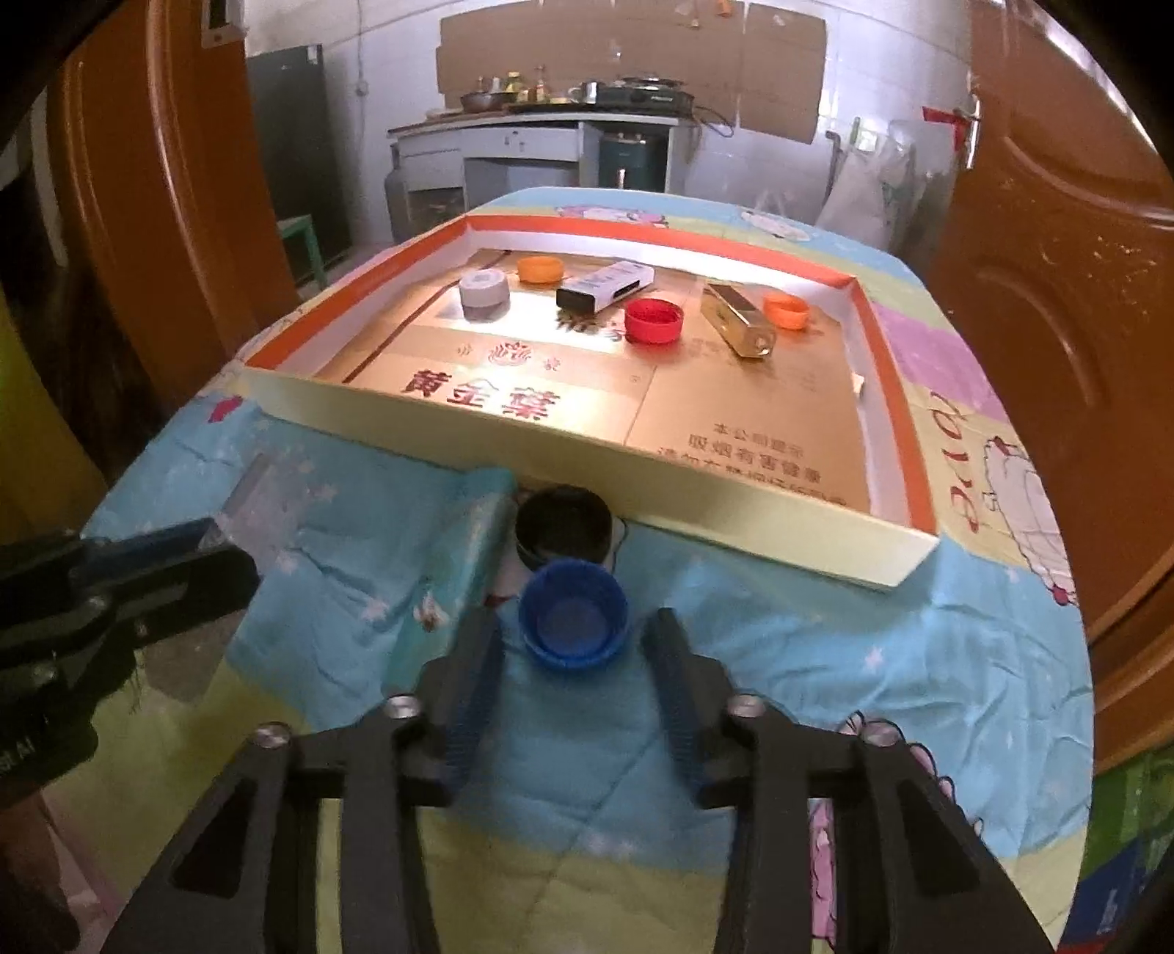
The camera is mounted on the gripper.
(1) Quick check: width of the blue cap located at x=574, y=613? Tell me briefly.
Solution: 3.0 centimeters, roughly.
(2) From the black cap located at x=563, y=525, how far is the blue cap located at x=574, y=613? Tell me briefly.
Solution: Around 2.9 centimeters.
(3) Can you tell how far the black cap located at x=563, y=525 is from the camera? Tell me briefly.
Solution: 14.1 centimeters from the camera.
